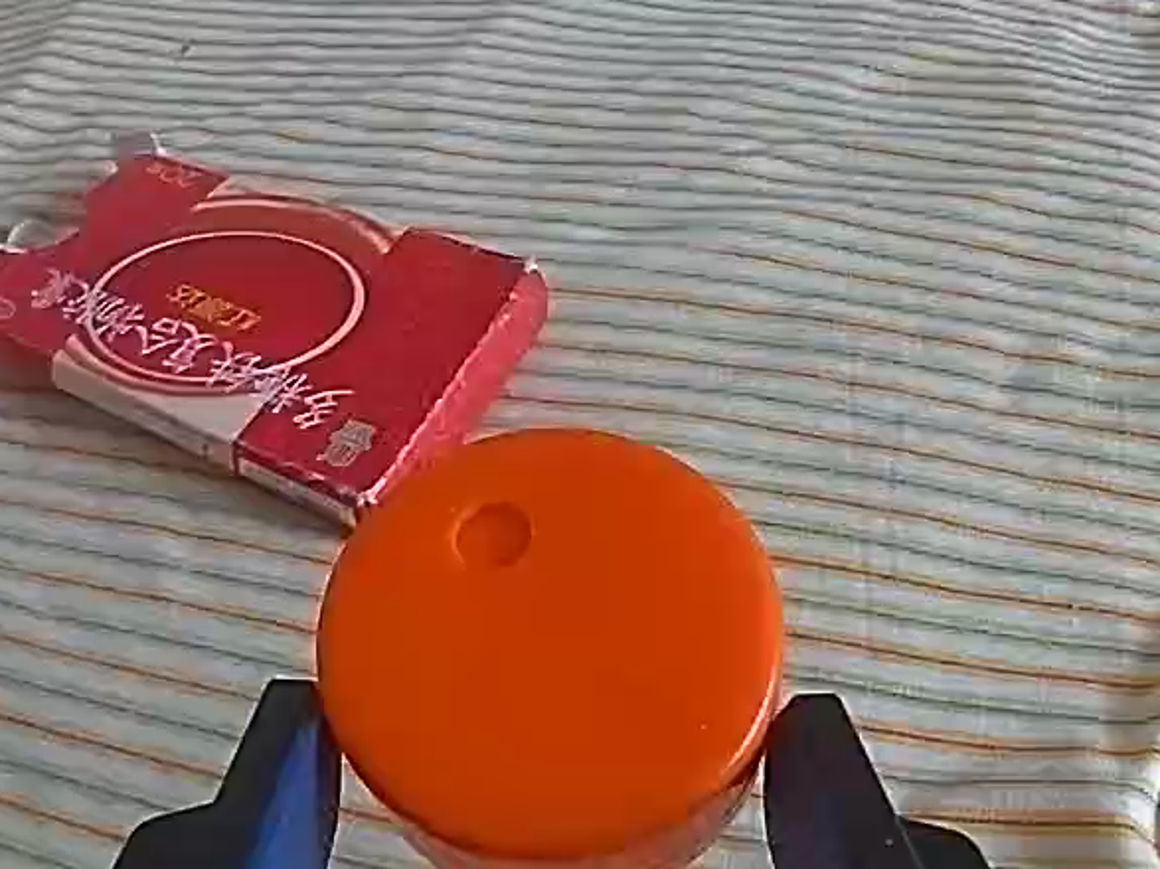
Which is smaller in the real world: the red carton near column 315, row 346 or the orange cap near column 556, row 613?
orange cap

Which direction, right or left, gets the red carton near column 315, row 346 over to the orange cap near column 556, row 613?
right

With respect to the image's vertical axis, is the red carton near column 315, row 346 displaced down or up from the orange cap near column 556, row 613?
up

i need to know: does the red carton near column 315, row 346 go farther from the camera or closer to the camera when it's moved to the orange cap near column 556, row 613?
closer

